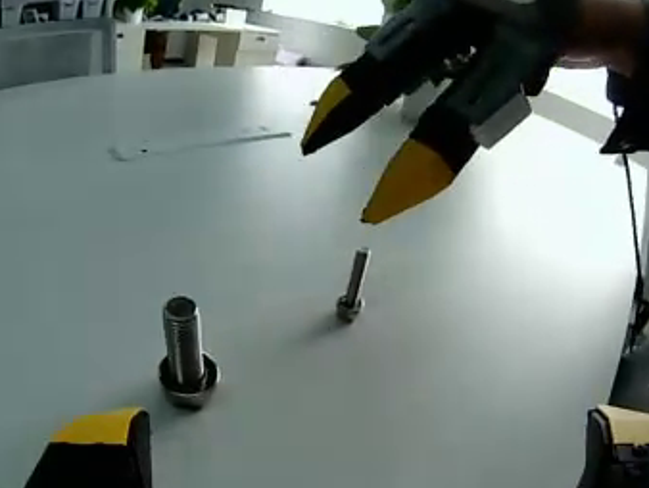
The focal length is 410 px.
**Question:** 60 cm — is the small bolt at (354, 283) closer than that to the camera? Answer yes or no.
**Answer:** Yes.

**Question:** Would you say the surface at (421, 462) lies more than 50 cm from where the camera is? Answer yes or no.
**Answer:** No.

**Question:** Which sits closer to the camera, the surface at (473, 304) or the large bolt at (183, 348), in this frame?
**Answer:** It looks like the large bolt at (183, 348) is nearer.

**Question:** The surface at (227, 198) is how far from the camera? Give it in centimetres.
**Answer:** It's roughly 44.9 cm from the lens.

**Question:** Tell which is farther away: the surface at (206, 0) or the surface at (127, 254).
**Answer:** The surface at (206, 0) lies farther out.

